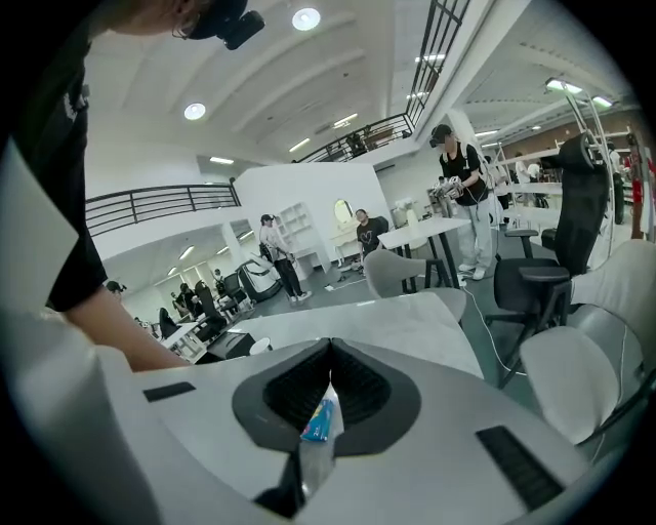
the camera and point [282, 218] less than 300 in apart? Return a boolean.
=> True
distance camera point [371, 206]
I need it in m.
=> 3.568 m
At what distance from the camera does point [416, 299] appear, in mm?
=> 490 mm
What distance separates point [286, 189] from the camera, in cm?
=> 388.1 cm
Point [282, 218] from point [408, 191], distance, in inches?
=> 180.2 in
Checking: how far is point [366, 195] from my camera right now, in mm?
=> 3509 mm
